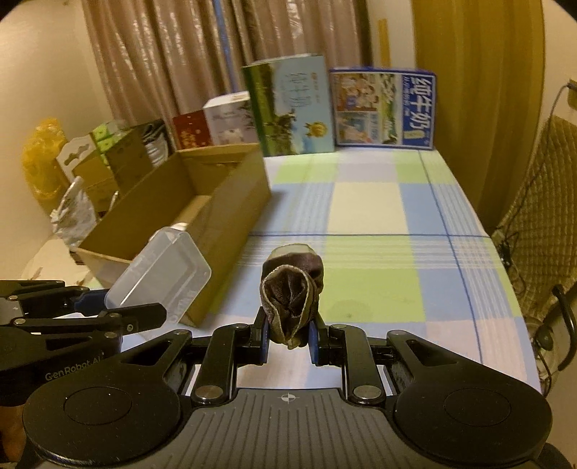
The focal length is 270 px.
Which of pixel <161, 308> or pixel <315, 447> is the shorter distance from the camera?
Answer: pixel <315, 447>
Give the depth of pixel <254, 104> relative to the camera.
Answer: about 616mm
Is the gap between the camera and pixel <261, 207> smaller than 200mm? Answer yes or no.
Answer: no
Distance of pixel <274, 377> from the lens?
Answer: about 295mm
Which has the lower depth value, pixel <339, 36> or pixel <496, 310>?
Answer: pixel <496, 310>
Could you work out the distance between pixel <496, 310> and pixel <315, 447>?
Answer: about 391mm
Distance of pixel <254, 104> relative to pixel <339, 36>?
Answer: about 1019mm
